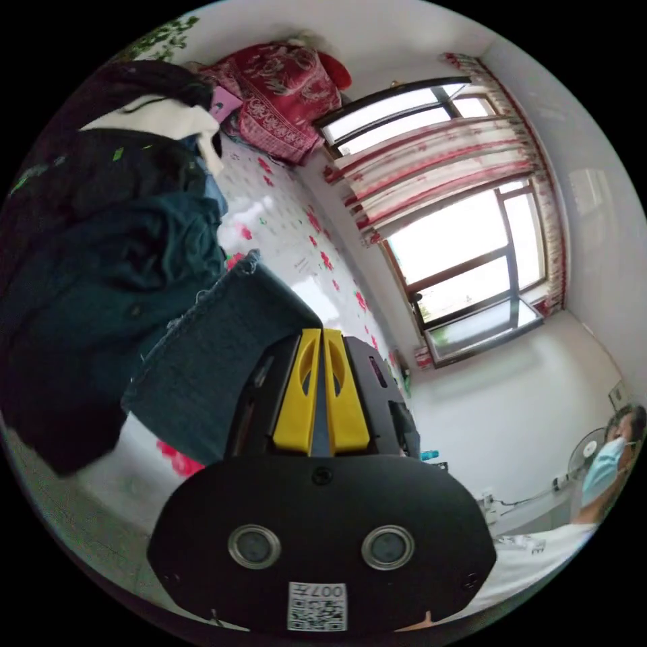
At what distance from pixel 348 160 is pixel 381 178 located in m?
0.406

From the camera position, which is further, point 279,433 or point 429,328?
point 429,328

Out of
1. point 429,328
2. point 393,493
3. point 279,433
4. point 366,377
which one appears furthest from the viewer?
point 429,328

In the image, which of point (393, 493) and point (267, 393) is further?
point (267, 393)

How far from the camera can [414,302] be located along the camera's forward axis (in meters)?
2.465

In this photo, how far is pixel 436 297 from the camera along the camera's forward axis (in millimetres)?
2435

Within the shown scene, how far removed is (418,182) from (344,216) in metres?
0.900

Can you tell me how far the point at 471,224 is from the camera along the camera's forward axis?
1.707 metres

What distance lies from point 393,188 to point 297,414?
2.238 metres

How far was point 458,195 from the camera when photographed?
1400 millimetres

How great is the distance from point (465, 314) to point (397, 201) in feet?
6.235

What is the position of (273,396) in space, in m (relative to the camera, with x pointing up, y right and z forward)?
(-0.028, -0.022, 0.075)

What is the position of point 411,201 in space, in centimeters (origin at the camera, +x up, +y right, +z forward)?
(135.4, 89.8, 159.5)

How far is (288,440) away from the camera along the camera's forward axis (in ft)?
0.200

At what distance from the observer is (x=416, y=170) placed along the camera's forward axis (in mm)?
1388

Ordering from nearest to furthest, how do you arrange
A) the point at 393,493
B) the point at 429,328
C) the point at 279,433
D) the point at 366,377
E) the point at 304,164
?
the point at 393,493 < the point at 279,433 < the point at 366,377 < the point at 304,164 < the point at 429,328

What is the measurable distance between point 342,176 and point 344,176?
0.022 m

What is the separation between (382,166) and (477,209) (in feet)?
4.211

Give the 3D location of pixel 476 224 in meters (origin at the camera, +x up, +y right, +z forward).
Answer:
(1.318, 1.864, 1.677)

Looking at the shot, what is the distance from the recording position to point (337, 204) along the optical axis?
71.05 inches

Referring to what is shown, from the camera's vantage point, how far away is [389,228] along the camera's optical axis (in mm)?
1819

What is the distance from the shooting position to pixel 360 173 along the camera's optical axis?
1.562 metres
